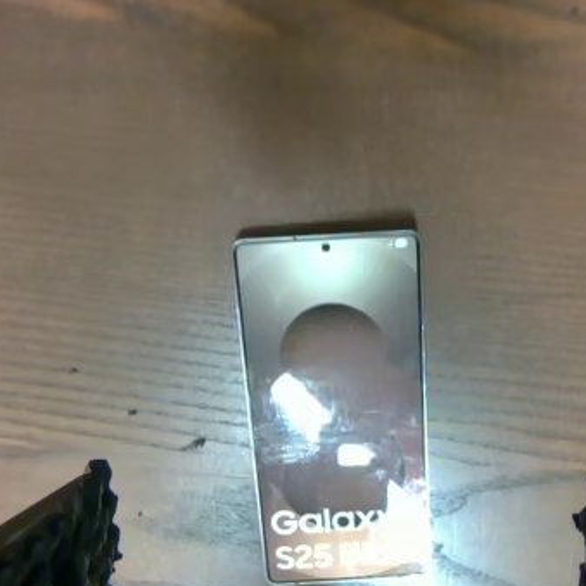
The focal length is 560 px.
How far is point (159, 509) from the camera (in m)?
0.263
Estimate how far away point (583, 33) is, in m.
0.226
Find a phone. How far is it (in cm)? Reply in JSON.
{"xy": [329, 286], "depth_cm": 23.4}
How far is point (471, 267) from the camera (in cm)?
24.5
